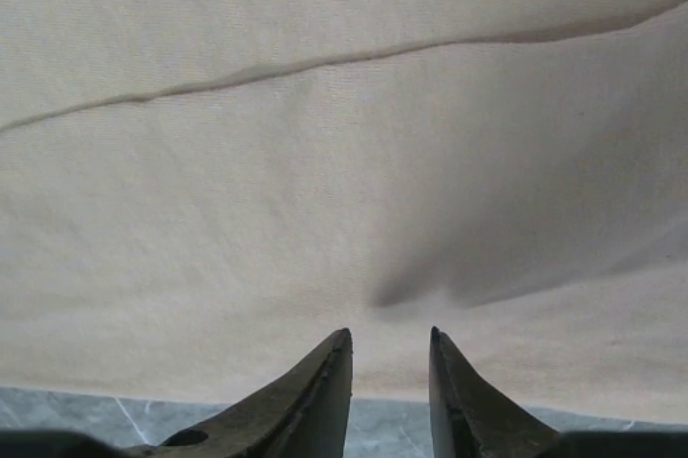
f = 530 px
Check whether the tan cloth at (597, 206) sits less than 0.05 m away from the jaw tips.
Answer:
no
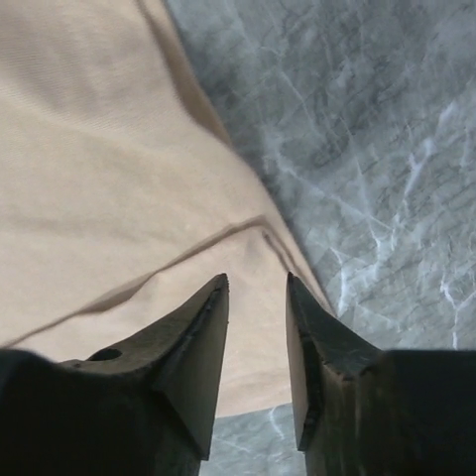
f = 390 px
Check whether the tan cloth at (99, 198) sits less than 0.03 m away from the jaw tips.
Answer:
no
